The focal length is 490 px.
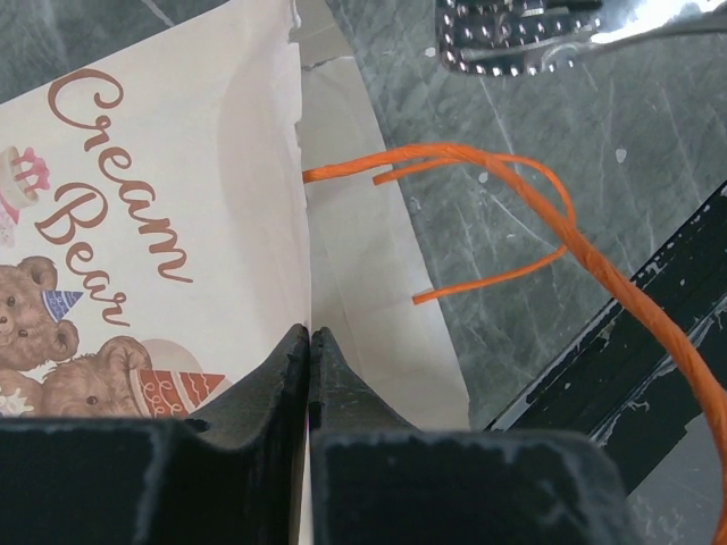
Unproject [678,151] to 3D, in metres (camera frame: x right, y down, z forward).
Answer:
(0.235, -0.090, 0.380)

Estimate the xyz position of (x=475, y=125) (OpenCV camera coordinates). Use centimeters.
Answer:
(7.9, -10.4, 35.4)

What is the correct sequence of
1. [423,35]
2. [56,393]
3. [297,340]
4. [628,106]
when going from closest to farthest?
[297,340], [56,393], [423,35], [628,106]

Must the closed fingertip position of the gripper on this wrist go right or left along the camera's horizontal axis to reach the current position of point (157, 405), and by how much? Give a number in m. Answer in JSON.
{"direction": "left", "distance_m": 0.115}

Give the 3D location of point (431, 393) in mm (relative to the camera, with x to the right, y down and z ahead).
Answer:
(49, 88, 359)

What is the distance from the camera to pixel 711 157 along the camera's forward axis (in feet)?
1.261

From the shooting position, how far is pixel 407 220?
1.147 ft

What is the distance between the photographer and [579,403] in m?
0.376

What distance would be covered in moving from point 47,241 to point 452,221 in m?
0.275

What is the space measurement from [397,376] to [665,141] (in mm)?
265

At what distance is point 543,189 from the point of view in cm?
36.5

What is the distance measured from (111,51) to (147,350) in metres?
0.198

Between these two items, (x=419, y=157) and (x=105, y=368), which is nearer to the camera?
(x=105, y=368)

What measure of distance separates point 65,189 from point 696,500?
519mm

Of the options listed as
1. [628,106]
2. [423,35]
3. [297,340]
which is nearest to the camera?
[297,340]

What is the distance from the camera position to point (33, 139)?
1.011 ft

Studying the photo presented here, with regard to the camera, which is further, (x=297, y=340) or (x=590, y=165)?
(x=590, y=165)

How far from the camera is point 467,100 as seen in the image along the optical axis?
352 mm

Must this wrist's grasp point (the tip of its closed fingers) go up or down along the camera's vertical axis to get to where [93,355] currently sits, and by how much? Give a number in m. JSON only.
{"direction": "down", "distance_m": 0.036}

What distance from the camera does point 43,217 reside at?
0.307 m

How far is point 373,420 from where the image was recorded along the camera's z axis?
0.079 m

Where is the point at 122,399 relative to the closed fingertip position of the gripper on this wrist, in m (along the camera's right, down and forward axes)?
(-0.139, 0.063, 0.154)

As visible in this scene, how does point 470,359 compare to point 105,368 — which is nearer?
point 105,368

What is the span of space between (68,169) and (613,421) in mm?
427

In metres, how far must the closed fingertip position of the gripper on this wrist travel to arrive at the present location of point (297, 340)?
0.020

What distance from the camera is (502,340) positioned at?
0.366m

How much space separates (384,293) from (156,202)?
0.167m
